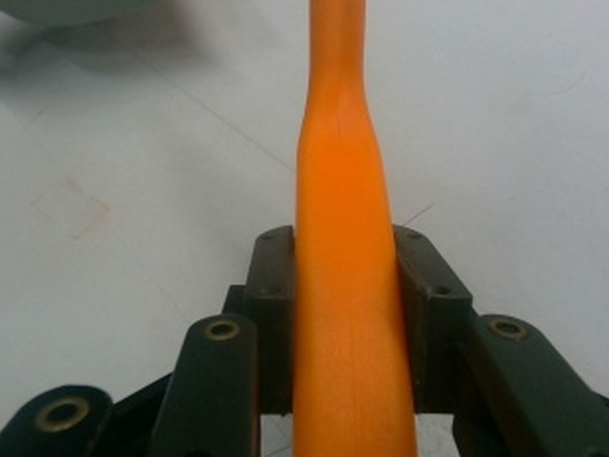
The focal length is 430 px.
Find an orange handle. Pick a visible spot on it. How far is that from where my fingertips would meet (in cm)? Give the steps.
Where the fingertips would meet: at (333, 262), depth ≈ 11.2 cm
Orange handle: at (345, 295), depth ≈ 8.6 cm
Ahead = object depth - fingertip depth = 8.6 - 11.2 = -2.6 cm
Right of the fingertips ≈ 0.0 cm
Down from the fingertips ≈ 0.5 cm
Straight-line distance = √(ahead² + right² + down²) = √((-2.6)² + 0.0² + 0.5²) = 2.6 cm
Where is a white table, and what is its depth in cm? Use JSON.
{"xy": [574, 149], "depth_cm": 22.5}
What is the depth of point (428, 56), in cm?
28.3
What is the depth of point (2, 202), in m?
0.239
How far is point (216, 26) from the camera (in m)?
0.327
